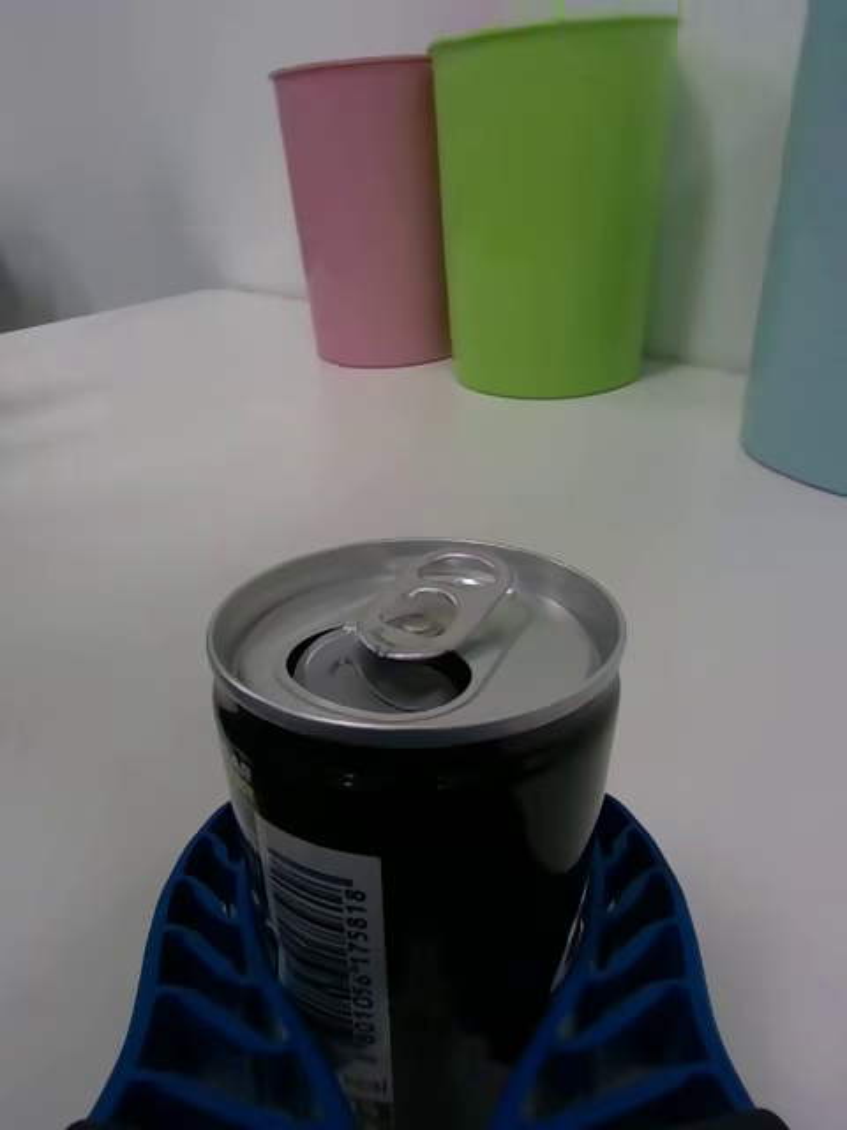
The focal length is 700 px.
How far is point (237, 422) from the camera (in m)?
0.508
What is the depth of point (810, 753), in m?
0.212
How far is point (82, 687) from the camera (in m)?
0.263
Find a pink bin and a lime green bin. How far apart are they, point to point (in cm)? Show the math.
Pink bin: at (362, 163), depth ≈ 50.5 cm
Lime green bin: at (551, 170), depth ≈ 42.1 cm
Gap in the image plane ≈ 13.3 cm
Depth gap = 50.5 − 42.1 = 8.4 cm
Distance = √(gap in the image plane² + depth gap²) = √(13.3² + 8.4²) = 15.7 cm
